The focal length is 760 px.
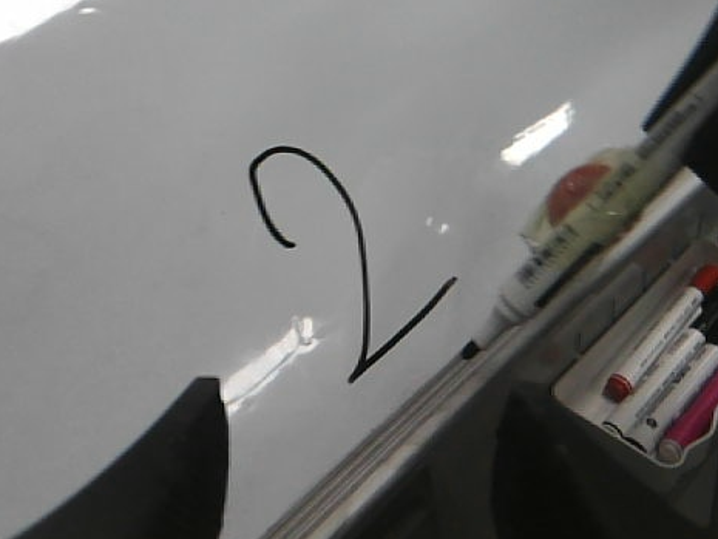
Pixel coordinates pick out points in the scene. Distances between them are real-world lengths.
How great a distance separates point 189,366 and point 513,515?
0.628ft

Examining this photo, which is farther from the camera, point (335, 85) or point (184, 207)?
point (335, 85)

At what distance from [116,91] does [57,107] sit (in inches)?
0.87

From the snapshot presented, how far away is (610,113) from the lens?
38.9 centimetres

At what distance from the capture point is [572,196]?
24.2 centimetres

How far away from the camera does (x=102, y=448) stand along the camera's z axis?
262 mm

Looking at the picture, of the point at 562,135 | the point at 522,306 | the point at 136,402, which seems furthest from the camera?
the point at 562,135

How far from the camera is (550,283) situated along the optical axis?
241mm

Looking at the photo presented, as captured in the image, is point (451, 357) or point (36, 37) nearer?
point (36, 37)

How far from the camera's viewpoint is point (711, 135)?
21.8 centimetres

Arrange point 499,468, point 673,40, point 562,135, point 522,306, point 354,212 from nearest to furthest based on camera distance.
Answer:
point 499,468
point 522,306
point 354,212
point 562,135
point 673,40

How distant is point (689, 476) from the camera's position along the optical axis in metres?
0.47

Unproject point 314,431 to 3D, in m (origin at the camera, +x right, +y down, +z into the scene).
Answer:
(-0.017, 0.061, 0.293)

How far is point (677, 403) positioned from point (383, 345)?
0.831ft

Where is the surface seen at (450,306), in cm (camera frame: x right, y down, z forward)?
(3.9, 1.6, 32.9)

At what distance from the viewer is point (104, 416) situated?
26.5 cm

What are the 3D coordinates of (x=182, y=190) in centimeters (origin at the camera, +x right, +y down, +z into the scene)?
(-6.7, -3.0, 29.1)

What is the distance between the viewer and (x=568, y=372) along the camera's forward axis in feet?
1.62

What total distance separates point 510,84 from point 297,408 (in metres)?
0.19

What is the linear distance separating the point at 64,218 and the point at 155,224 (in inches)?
1.23

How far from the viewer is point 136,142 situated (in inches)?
11.30

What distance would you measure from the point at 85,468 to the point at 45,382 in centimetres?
3.2

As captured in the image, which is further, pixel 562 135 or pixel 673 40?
pixel 673 40
